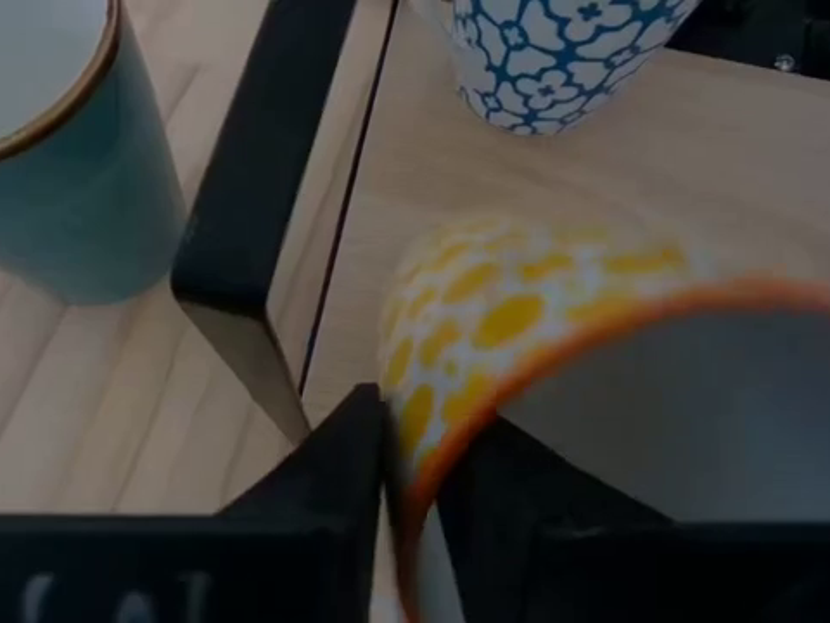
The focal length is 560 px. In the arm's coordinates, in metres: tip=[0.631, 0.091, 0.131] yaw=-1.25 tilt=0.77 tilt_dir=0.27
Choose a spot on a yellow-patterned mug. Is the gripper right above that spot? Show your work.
Yellow-patterned mug: pixel (514, 336)
Where the gripper would land: (413, 415)
Error right in the image ≈ 0.011 m
Error up in the image ≈ 0.004 m
Image right, in the arm's axes = (cos(yaw), sin(yaw)) = (cos(-1.25), sin(-1.25)) = (0.315, -0.949)
Image up, in the arm's axes = (-sin(yaw), cos(yaw)) = (0.949, 0.315)
Move = error right × image right + error up × image up = 0.011 × (0.315, -0.949) + 0.004 × (0.949, 0.315) = (0.007, -0.009) m
Goal = tip + move = (0.631, 0.091) + (0.007, -0.009) = (0.638, 0.082) m
Distance to move = √(0.007² + (-0.009)²) = 0.011 m
Lined up (within 0.02 m)? 0.011 < 0.02, so yes
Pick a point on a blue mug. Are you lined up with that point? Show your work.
Blue mug: pixel (549, 54)
Where the gripper would land: (413, 415)
Error right in the image ≈ 0.050 m
Error up in the image ≈ 0.122 m
Image right, in the arm's axes = (cos(yaw), sin(yaw)) = (cos(-1.25), sin(-1.25)) = (0.315, -0.949)
Image up, in the arm's axes = (-sin(yaw), cos(yaw)) = (0.949, 0.315)
Move = error right × image right + error up × image up = 0.050 × (0.315, -0.949) + 0.122 × (0.949, 0.315) = (0.132, -0.009) m
Goal = tip + move = (0.631, 0.091) + (0.132, -0.009) = (0.763, 0.082) m
Distance to move = √(0.132² + (-0.009)²) = 0.132 m
Lined up (within 0.02 m)? 0.132 ≥ 0.02, so no
